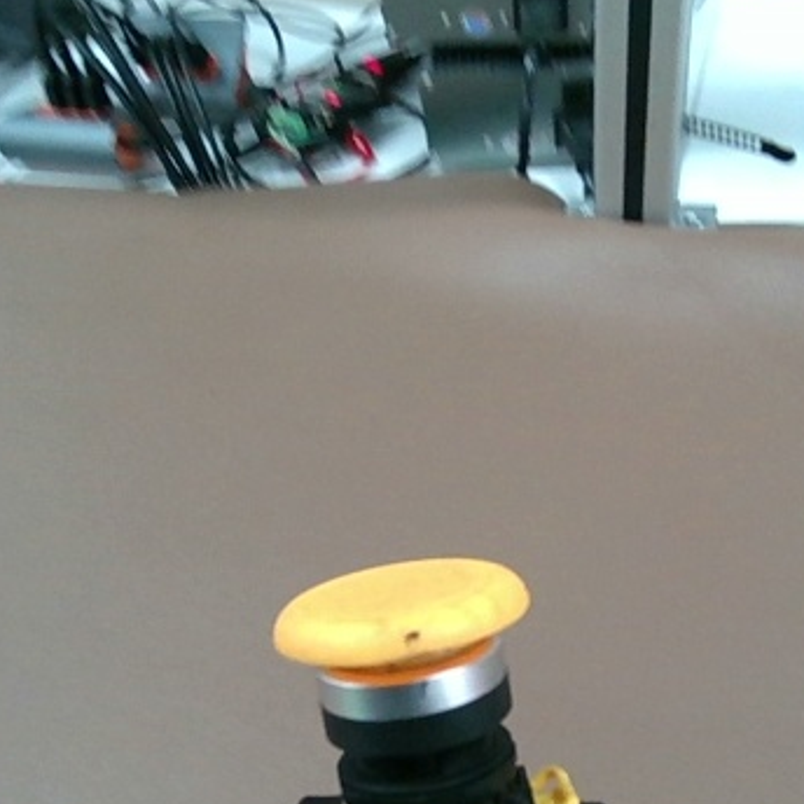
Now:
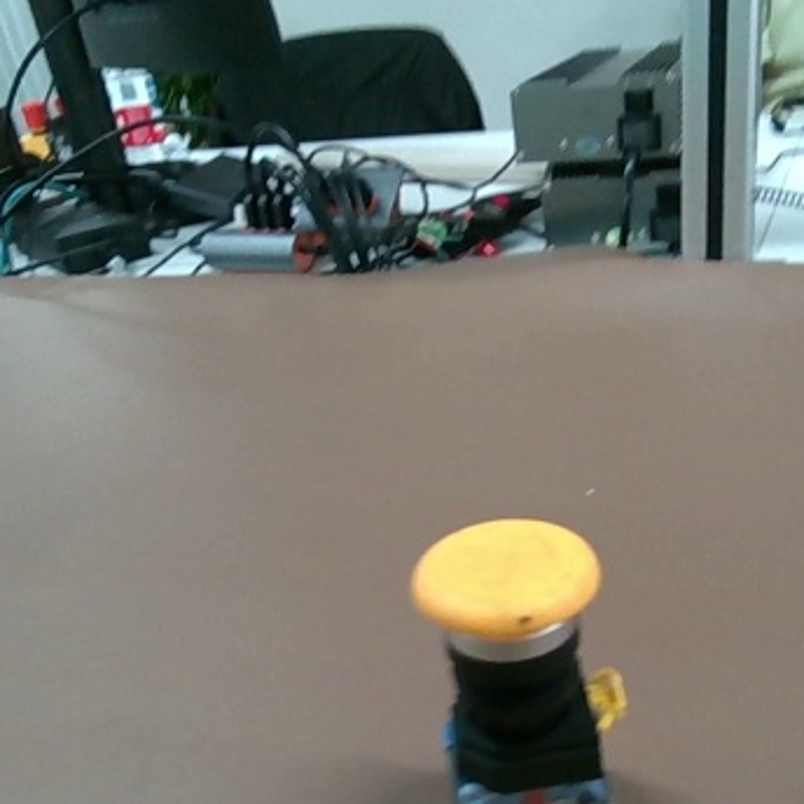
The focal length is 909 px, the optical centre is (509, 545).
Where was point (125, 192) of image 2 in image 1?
out of view
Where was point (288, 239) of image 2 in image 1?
[105, 130]
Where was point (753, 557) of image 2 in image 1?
[678, 772]
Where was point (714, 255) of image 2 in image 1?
[633, 214]
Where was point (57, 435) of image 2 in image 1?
out of view
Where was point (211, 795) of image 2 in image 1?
out of view
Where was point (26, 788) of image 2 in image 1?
out of view
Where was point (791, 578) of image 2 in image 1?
out of view
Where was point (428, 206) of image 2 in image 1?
[284, 62]
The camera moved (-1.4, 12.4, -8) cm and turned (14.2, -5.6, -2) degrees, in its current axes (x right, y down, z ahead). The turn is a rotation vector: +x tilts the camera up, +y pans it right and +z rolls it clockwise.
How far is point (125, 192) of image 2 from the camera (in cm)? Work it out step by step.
Same point in image 1: out of view, so can't triangulate
Estimated depth ≈ 95.2 cm
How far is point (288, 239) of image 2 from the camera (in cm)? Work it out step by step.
Same point in image 1: (105, 130)
Lens distortion: small
Without the rotation = (105, 130) rotated by (-14.2, 5.6, 2) degrees = (242, 378)
Disparity in y = 378 - 239 = 139 px
Pixels from centre = 378 - 545 = -167 px
Depth = (focal length · move down - pixels from centre · move ahead) / disparity = (909 · 12.4 - (-167) · (-8)) / 139 = (11271.6 - 1336) / 139 = 9935.6 / 139 = 71.5 cm
